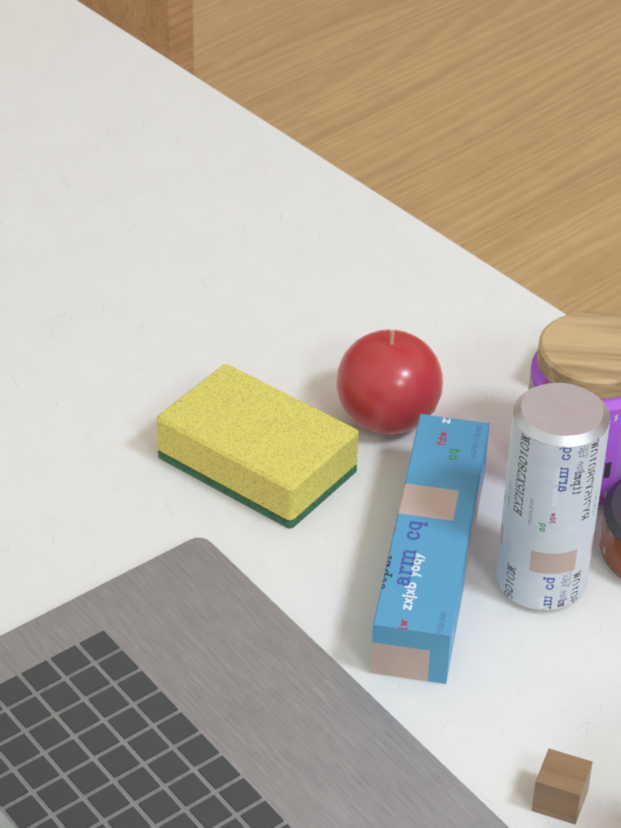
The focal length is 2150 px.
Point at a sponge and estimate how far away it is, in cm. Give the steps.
Position in the image: (257, 445)
Edge pixels: (177, 400), (338, 487)
Size in the image = √((338 - 177)² + (487 - 400)²) = 183 px
True size ≈ 11.4 cm
Depth = focal length × true size / size in the image = 2150 × 11.4 / 183 = 133.9 cm
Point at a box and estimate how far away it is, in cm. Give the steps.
Position in the image: (430, 551)
Edge pixels: (391, 540), (469, 555)
Size in the image = √((469 - 391)² + (555 - 540)²) = 79 px
True size ≈ 4.5 cm
Depth = focal length × true size / size in the image = 2150 × 4.5 / 79 = 122.5 cm
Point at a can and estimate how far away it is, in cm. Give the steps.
Position in the image: (551, 495)
Edge pixels: (505, 489), (598, 503)
Size in the image = √((598 - 505)² + (503 - 489)²) = 94 px
True size ≈ 5.2 cm
Depth = focal length × true size / size in the image = 2150 × 5.2 / 94 = 118.9 cm
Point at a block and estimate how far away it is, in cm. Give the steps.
Position in the image: (562, 786)
Edge pixels: (552, 817), (571, 755)
Size in the image = √((571 - 552)² + (817 - 755)²) = 65 px
True size ≈ 3.4 cm
Depth = focal length × true size / size in the image = 2150 × 3.4 / 65 = 112.5 cm
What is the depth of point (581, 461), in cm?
116.5
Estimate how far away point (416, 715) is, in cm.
118.1
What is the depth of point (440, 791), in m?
1.12
